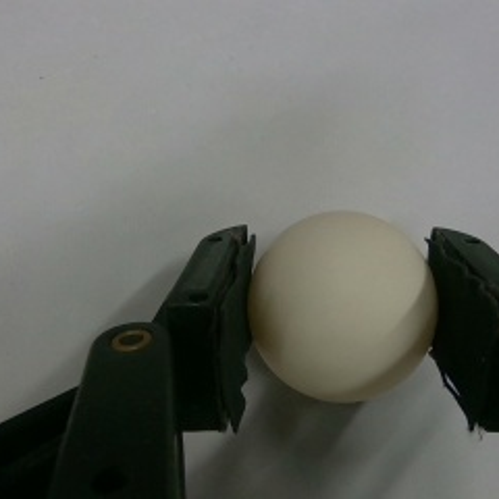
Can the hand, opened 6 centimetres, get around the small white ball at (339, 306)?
Yes.

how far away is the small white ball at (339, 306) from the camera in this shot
71 millimetres.

